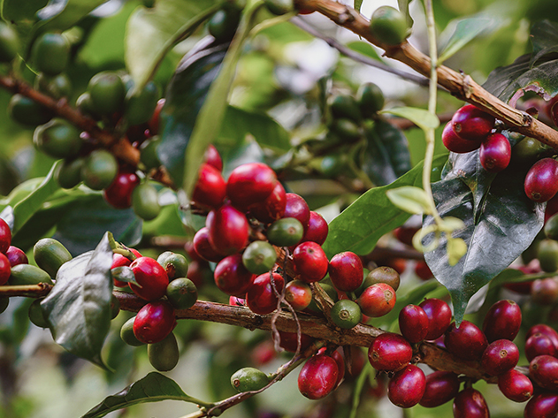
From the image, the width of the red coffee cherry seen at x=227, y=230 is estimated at 1.4 centimeters.
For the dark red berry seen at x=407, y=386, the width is 1.2 centimeters.
